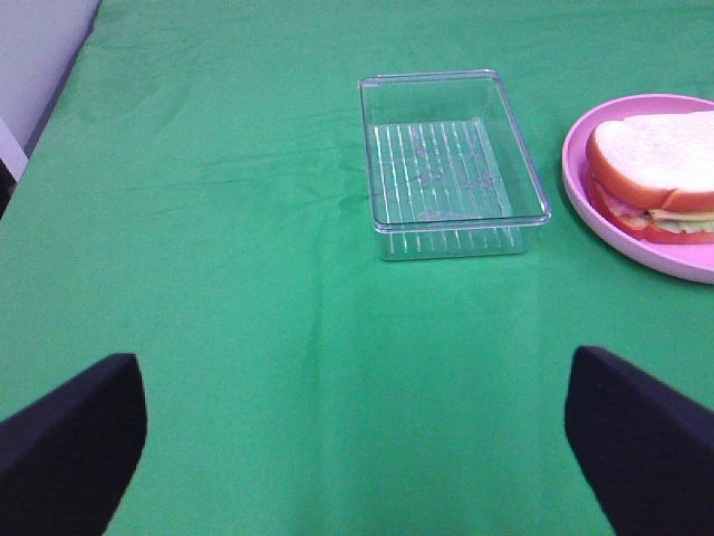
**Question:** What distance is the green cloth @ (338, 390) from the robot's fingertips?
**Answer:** About 268 mm.

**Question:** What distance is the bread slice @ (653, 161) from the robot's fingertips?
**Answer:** About 404 mm.

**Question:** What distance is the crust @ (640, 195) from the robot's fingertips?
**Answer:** About 375 mm.

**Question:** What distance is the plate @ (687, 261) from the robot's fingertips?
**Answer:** About 369 mm.

